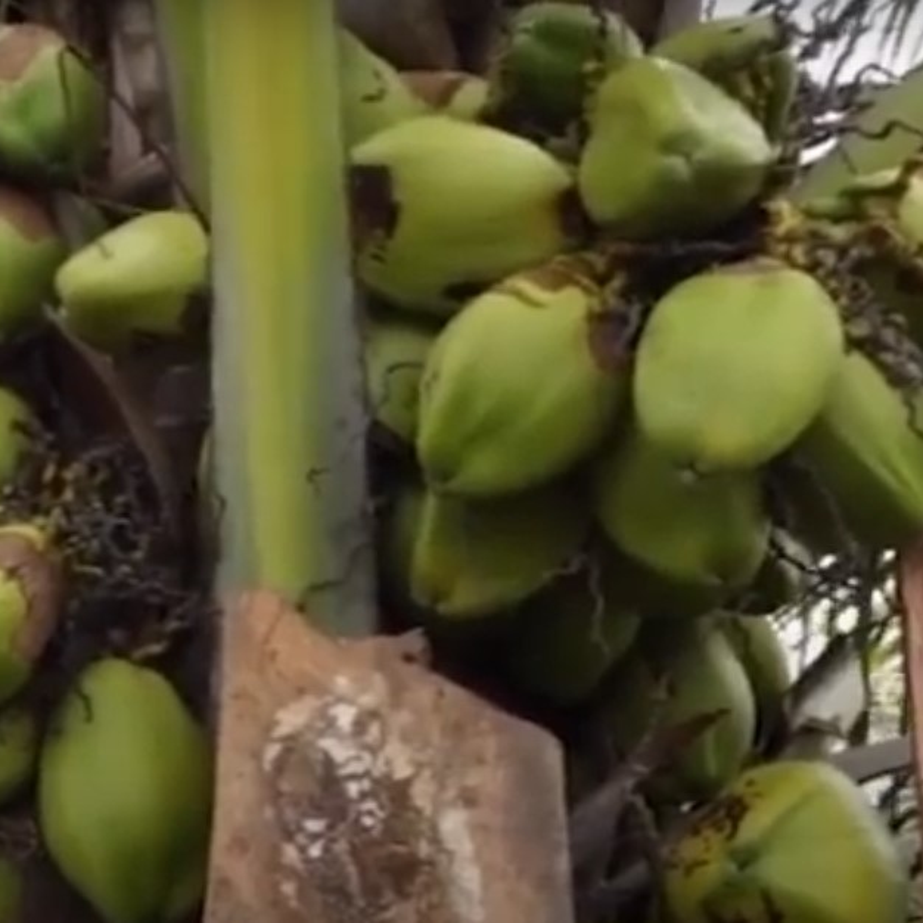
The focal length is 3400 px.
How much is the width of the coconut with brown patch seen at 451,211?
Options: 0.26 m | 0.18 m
0.18 m
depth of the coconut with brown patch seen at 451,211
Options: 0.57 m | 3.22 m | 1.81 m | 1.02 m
3.22 m
